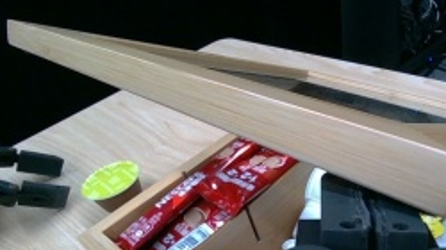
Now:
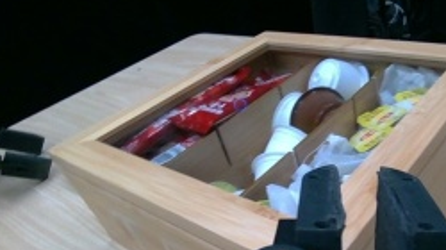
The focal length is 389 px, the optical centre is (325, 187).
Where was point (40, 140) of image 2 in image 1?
[59, 162]
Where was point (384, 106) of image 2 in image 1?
hidden
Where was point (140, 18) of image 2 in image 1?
[166, 5]
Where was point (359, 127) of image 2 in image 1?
hidden
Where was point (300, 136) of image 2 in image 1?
hidden
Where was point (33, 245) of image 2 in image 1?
out of view
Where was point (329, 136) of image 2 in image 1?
hidden
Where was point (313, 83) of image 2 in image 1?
hidden
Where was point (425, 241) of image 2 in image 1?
on the gripper
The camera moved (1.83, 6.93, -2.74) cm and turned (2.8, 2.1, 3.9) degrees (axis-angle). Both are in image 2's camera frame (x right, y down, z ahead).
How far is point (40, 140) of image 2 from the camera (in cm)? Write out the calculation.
Match in image 1: (59, 162)
Lens distortion: small
Without the rotation = (59, 162) rotated by (-2.8, -2.1, -3.9) degrees = (37, 200)
Parallax in y = 200 - 140 = 60 px
Pixels from centre = 200 - 187 = 13 px
Depth = (focal length * move down - pixels from centre * move ahead) / parallax = (389 * 6.93 - 13 * (-2.74)) / 60 = (2695.77 - (-35.62)) / 60 = 2731.39 / 60 = 45.5 cm
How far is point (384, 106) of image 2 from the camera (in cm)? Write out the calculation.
Match in image 1: hidden, so can't triangulate
Depth by eye ~ 29.6 cm
